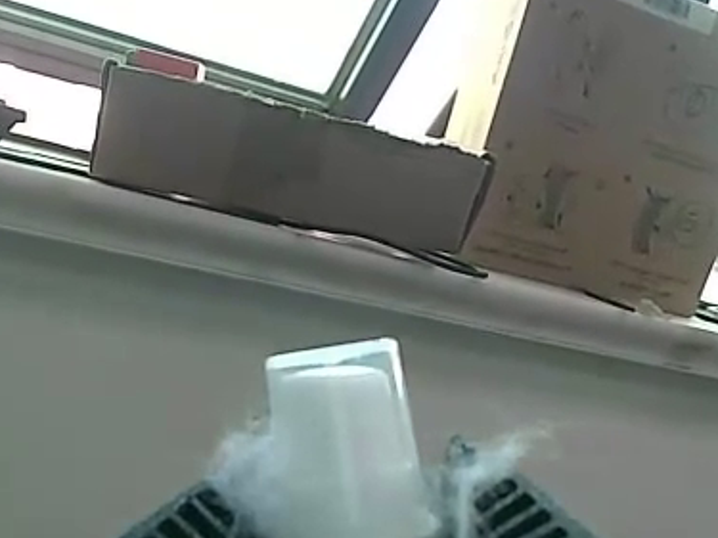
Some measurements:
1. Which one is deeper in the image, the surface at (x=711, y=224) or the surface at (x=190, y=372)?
The surface at (x=711, y=224)
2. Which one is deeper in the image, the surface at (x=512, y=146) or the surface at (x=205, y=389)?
The surface at (x=512, y=146)
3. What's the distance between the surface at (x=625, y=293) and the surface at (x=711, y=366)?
7.9 cm
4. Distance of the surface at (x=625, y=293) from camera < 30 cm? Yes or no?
No
